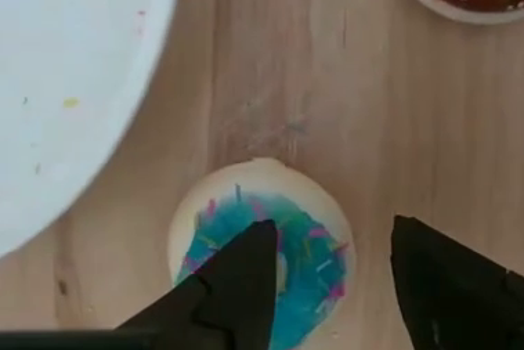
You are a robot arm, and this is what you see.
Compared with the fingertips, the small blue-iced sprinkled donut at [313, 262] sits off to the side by 0.4 cm left.
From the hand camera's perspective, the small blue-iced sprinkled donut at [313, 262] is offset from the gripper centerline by 0.9 cm down.
